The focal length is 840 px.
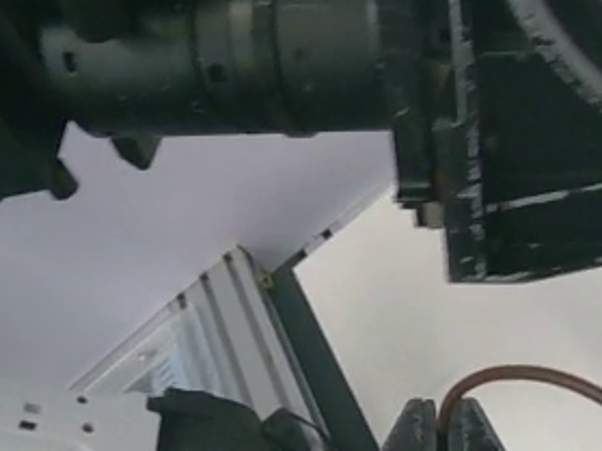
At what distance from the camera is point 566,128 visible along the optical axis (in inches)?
8.31

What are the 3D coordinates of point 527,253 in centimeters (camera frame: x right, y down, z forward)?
(6.2, 0.7, 22.7)

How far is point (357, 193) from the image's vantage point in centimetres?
82.1

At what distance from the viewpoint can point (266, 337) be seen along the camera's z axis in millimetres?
718

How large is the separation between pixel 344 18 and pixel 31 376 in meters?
0.692

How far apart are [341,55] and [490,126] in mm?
47

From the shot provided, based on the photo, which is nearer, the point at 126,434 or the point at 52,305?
the point at 126,434

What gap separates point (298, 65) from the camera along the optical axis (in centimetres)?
24.2

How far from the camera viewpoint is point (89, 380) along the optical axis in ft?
2.758

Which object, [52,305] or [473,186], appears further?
[52,305]

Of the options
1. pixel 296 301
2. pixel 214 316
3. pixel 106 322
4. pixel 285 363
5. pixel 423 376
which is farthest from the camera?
pixel 106 322

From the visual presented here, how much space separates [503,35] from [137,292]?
2.162 feet

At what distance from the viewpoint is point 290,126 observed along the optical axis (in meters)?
0.258

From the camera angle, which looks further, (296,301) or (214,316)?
(214,316)

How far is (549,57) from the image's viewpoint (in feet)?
0.662

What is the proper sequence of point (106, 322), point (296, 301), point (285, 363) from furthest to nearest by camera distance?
point (106, 322) → point (296, 301) → point (285, 363)

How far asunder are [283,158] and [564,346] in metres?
0.345

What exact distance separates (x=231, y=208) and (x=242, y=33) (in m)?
0.558

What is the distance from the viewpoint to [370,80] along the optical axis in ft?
0.776

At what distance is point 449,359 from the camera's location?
58.3cm

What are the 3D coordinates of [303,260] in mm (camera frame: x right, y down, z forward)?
(4, 33, 792)

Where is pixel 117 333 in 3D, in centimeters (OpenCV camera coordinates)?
(-17.2, 10.5, 84.1)

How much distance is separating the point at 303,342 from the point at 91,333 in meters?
0.242
